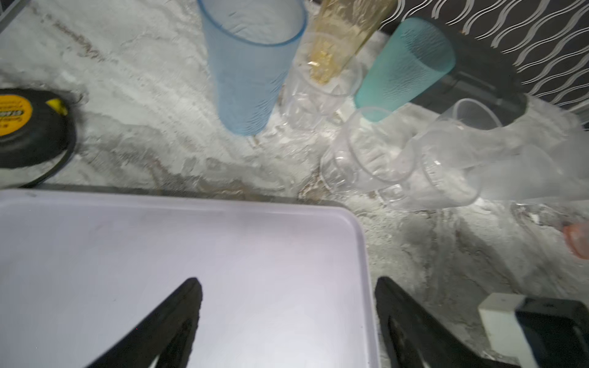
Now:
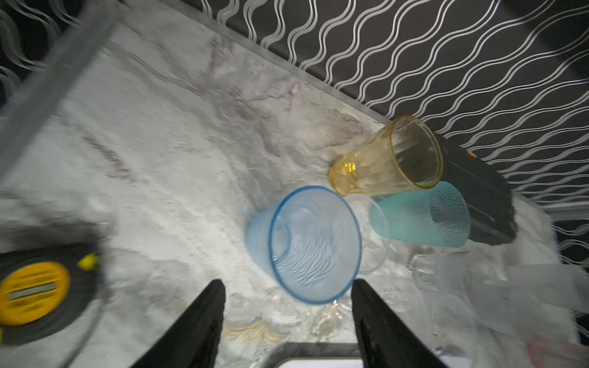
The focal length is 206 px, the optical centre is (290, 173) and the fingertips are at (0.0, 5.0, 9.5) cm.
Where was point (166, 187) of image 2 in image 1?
[135, 66]
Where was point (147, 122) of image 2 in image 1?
[113, 15]
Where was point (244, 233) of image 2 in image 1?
[217, 108]
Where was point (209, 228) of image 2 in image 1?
[180, 102]
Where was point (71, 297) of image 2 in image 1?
[36, 123]
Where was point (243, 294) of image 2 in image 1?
[219, 159]
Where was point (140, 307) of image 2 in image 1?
[114, 161]
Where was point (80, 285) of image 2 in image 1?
[45, 115]
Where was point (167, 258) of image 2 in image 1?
[138, 123]
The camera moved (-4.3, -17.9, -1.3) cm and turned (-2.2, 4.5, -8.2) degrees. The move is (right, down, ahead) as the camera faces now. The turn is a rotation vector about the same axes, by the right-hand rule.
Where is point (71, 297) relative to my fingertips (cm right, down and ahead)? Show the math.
In image 1: (36, 123)
Lens distortion: small
Corrected for the turn = (36, 123) rotated by (2.2, -4.5, 8.2) degrees = (-1, 67)
Shift in y = 67 - 297 = -230 px
Pixels from centre = 67 - 173 = -106 px
Depth = (focal length * move down - pixels from centre * move ahead) / shift = (206 * (-17.9) - (-106) * (-1.3)) / (-230) = (-3687.4 - 137.8) / (-230) = -3825.2 / (-230) = 16.6 cm
Right of the camera: about -17.6 cm
Down from the camera: about 9.4 cm
From the fingertips = (right, down, depth) - fingertips = (-17.6, 9.4, 16.6) - (0.0, 5.0, 9.5) = (-17.6, 4.4, 7.1) cm
Between the fingers? no
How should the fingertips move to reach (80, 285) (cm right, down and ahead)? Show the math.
In image 1: (45, 115)
Lens distortion: small
Corrected for the turn = (45, 115) rotated by (2.2, -4.5, 8.2) degrees = (11, 60)
Shift in y = 60 - 285 = -225 px
Pixels from centre = 60 - 173 = -113 px
Depth = (focal length * move down - pixels from centre * move ahead) / shift = (206 * (-17.9) - (-113) * (-1.3)) / (-225) = (-3687.4 - 146.9) / (-225) = -3834.3 / (-225) = 17.0 cm
Right of the camera: about -17.3 cm
Down from the camera: about 8.6 cm
From the fingertips = (right, down, depth) - fingertips = (-17.3, 8.6, 17.0) - (0.0, 5.0, 9.5) = (-17.3, 3.6, 7.5) cm
Between the fingers? no
